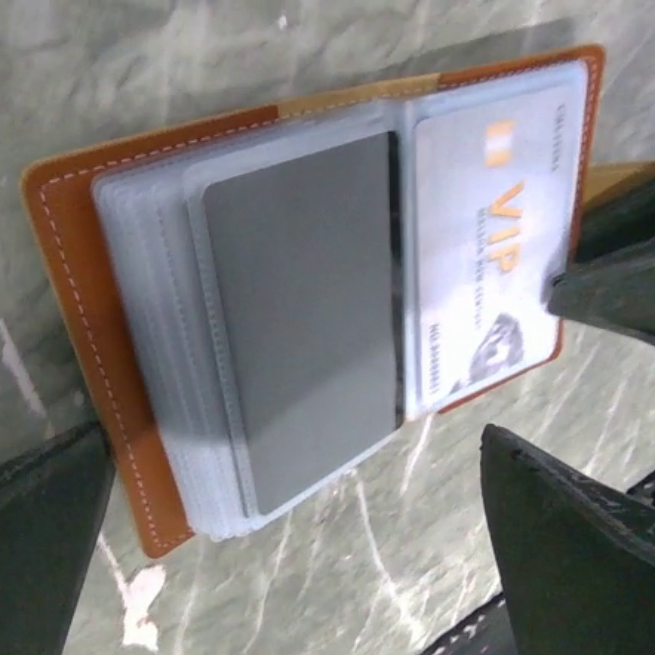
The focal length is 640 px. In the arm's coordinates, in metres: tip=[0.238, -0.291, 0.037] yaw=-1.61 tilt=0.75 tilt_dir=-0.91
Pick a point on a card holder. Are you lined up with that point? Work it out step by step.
Card holder: pixel (135, 388)
Going straight down, the gripper lands at: (280, 424)
Offset right in the picture ≈ -0.031 m
Offset up in the picture ≈ 0.013 m
Picture right, in the arm's axes = (cos(yaw), sin(yaw)) = (cos(-1.61), sin(-1.61)) = (-0.039, -0.999)
Picture up, in the arm's axes = (-sin(yaw), cos(yaw)) = (0.999, -0.039)
Move = offset right × picture right + offset up × picture up = -0.031 × (-0.039, -0.999) + 0.013 × (0.999, -0.039) = (0.014, 0.030) m
New position = tip + move = (0.238, -0.291) + (0.014, 0.030) = (0.252, -0.261) m
Length of the move = √(0.014² + 0.030²) = 0.033 m
Lined up (within 0.02 m)? 0.033 ≥ 0.02, so no
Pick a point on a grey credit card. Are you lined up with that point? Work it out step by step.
Grey credit card: pixel (297, 215)
Going straight down, the gripper lands at: (280, 424)
Offset right in the picture ≈ 0.004 m
Offset up in the picture ≈ 0.049 m
Picture right, in the arm's axes = (cos(yaw), sin(yaw)) = (cos(-1.61), sin(-1.61)) = (-0.039, -0.999)
Picture up, in the arm's axes = (-sin(yaw), cos(yaw)) = (0.999, -0.039)
Move = offset right × picture right + offset up × picture up = 0.004 × (-0.039, -0.999) + 0.049 × (0.999, -0.039) = (0.049, -0.006) m
New position = tip + move = (0.238, -0.291) + (0.049, -0.006) = (0.287, -0.297) m
Length of the move = √(0.049² + (-0.006)²) = 0.049 m
Lined up (within 0.02 m)? 0.049 ≥ 0.02, so no
